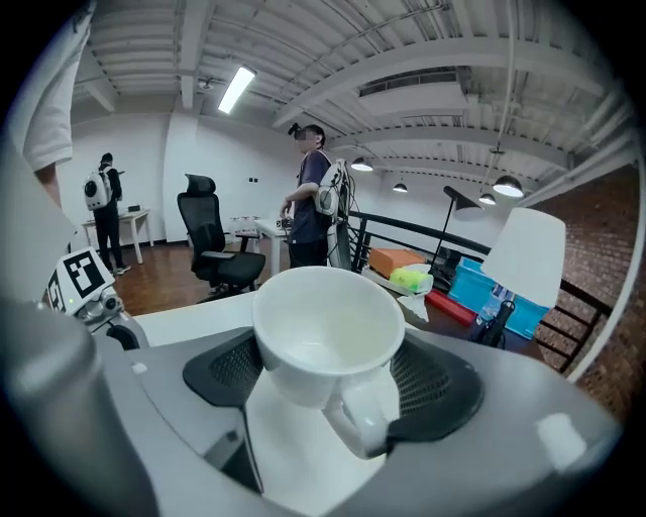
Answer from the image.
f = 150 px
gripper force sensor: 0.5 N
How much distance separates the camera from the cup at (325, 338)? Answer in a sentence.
The photo places the cup at (325, 338) at a depth of 106 mm.
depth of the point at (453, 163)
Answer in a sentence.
Judging by eye, the point at (453, 163) is 3426 mm from the camera.
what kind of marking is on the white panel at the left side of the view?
black and white square marker patterns
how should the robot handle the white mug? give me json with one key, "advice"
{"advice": "grip it gently but firmly, keep it upright, and set it down softly since it could chip or break"}
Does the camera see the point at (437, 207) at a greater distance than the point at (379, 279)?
yes
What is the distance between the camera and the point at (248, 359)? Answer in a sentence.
The z-distance from the camera to the point at (248, 359) is 66 mm.
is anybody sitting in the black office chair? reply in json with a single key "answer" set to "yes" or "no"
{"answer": "no"}
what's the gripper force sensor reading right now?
the gripper force sensor reads 0.5 N.
